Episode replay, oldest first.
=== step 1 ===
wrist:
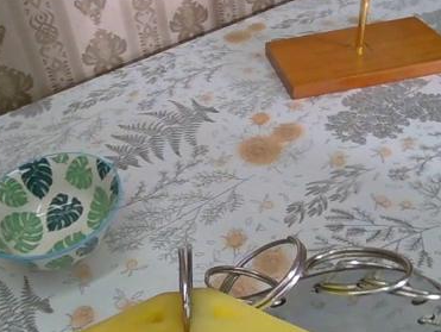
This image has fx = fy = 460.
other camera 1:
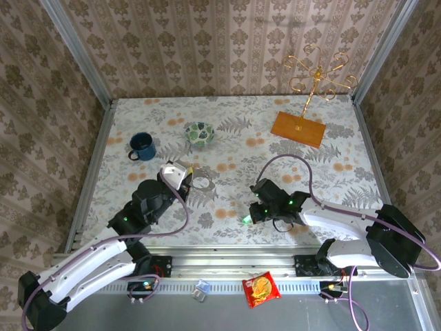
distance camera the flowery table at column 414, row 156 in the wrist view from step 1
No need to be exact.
462 millimeters
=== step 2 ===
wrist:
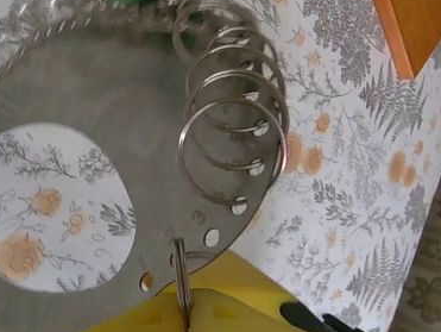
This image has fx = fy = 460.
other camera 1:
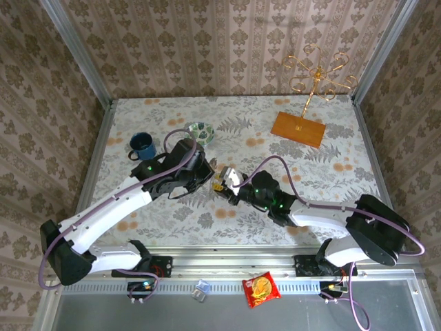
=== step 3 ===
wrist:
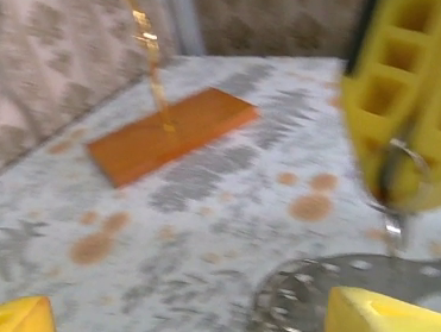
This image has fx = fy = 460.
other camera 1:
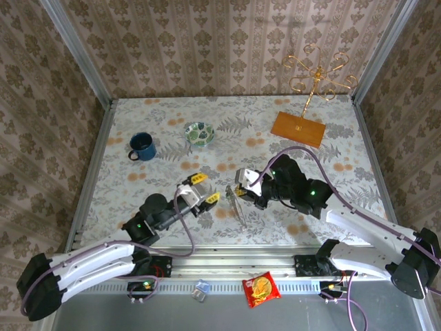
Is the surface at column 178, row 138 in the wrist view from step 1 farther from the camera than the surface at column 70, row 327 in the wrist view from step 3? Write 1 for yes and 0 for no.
1
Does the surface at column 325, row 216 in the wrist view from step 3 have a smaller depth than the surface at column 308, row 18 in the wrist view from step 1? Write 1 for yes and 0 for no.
1
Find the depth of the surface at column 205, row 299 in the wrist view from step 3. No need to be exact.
380 millimeters
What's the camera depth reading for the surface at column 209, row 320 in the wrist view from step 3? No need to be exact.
361 millimeters
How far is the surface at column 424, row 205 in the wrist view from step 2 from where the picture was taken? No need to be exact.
670 millimeters
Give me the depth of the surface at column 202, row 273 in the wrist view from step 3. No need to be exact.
405 millimeters
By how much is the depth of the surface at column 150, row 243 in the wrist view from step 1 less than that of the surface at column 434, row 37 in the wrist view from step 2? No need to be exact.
147 millimeters
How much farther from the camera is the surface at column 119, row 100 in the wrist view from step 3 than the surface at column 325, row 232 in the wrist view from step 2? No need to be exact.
272 millimeters
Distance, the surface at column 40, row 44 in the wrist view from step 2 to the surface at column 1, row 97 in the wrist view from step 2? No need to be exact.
38 millimeters
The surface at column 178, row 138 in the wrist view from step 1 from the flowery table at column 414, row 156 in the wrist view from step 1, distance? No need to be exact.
239 millimeters
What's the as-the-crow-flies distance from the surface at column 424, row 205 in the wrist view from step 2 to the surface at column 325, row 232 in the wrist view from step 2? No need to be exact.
234 millimeters
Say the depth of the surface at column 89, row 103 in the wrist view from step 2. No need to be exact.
286 millimeters
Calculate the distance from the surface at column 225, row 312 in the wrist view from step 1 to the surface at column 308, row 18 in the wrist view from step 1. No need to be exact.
693 millimeters
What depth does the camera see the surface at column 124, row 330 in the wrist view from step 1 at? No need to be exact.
75 millimeters
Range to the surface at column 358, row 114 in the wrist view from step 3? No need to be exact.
136 millimeters
